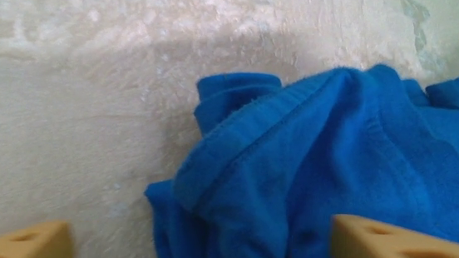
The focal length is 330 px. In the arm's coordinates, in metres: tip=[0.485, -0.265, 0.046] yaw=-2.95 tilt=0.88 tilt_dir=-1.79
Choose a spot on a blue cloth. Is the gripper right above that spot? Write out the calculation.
Blue cloth: pixel (351, 141)
Spot straight below the gripper: (198, 231)
Error right in the image ≈ 0.047 m
Error up in the image ≈ 0.029 m
Image right, in the arm's axes = (cos(yaw), sin(yaw)) = (cos(-2.95), sin(-2.95)) = (-0.982, -0.190)
Image up, in the arm's axes = (-sin(yaw), cos(yaw)) = (0.190, -0.982)
Move = error right × image right + error up × image up = 0.047 × (-0.982, -0.190) + 0.029 × (0.190, -0.982) = (-0.041, -0.037) m
Goal = tip + move = (0.485, -0.265) + (-0.041, -0.037) = (0.444, -0.302) m
Length of the move = √((-0.041)² + (-0.037)²) = 0.055 m
Lined up (within 0.02 m)? 0.055 ≥ 0.02, so no
